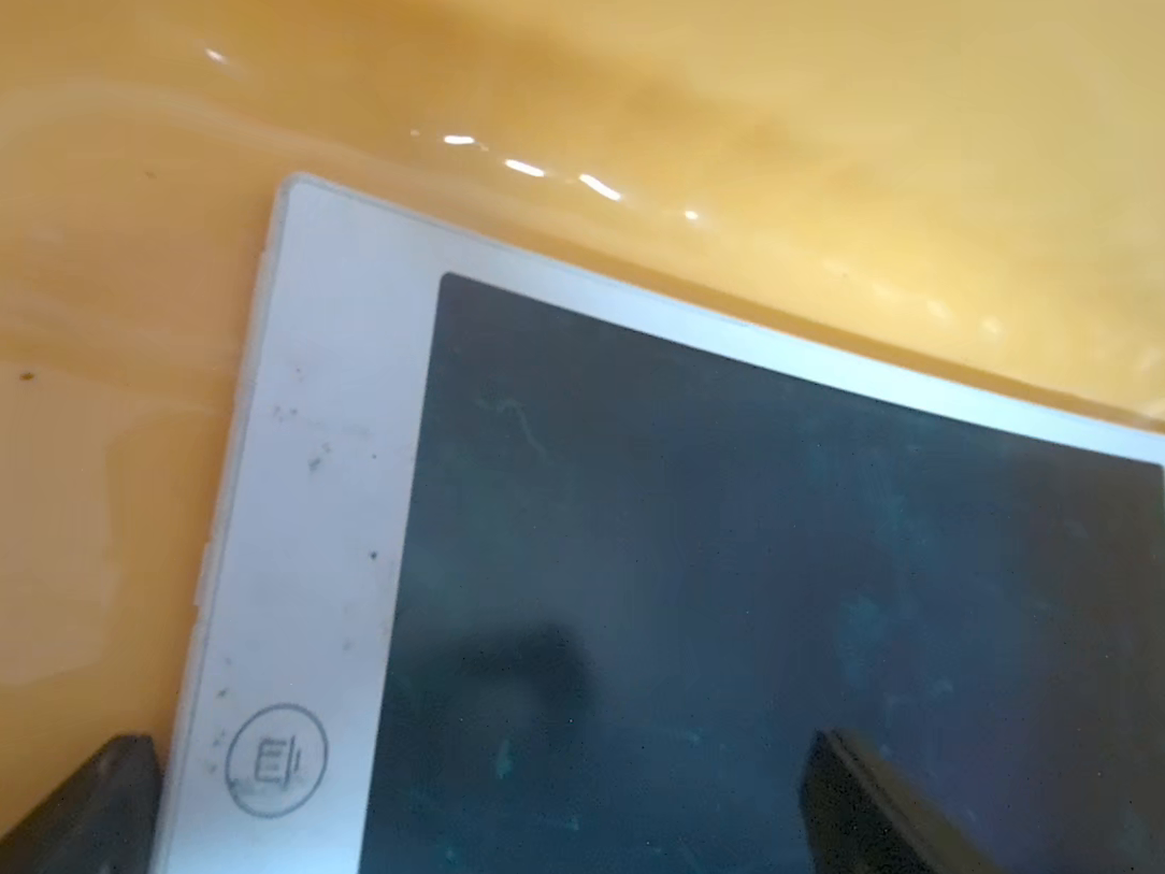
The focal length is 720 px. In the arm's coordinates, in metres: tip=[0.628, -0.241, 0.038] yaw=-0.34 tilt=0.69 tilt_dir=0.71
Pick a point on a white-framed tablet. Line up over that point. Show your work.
White-framed tablet: pixel (610, 536)
Spot straight below the gripper: (456, 740)
Offset right in the image ~ 0.027 m
Offset up in the image ~ 0.028 m
Image right, in the arm's axes = (cos(yaw), sin(yaw)) = (cos(-0.34), sin(-0.34)) = (0.943, -0.333)
Image up, in the arm's axes = (-sin(yaw), cos(yaw)) = (0.333, 0.943)
Move = offset right * image right + offset up * image up = 0.027 * (0.943, -0.333) + 0.028 * (0.333, 0.943) = (0.035, 0.017) m
Target = tip + move = (0.628, -0.241) + (0.035, 0.017) = (0.663, -0.224) m
Distance to move = sqrt(0.035**2 + 0.017**2) = 0.039 m
Lined up before the move (within 0.02 m)? 0.039 >= 0.02, so no
